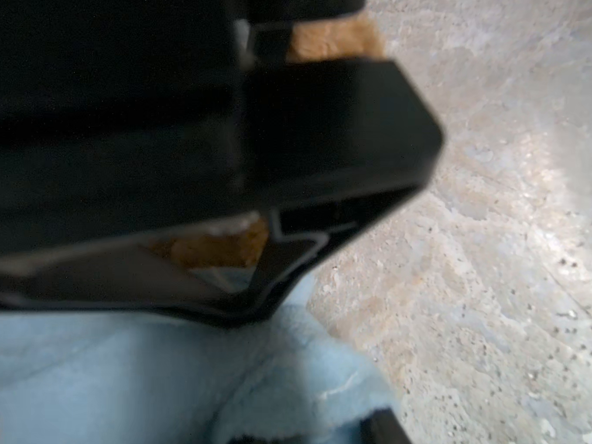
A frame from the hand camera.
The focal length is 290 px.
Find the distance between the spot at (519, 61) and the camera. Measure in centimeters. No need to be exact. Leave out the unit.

12

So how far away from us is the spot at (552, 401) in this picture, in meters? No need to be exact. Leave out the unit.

0.10

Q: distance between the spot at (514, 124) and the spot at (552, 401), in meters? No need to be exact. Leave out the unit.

0.10

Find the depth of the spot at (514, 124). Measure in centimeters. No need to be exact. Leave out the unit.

12

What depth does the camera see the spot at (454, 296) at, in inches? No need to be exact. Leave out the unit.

5

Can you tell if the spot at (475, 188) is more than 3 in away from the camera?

yes

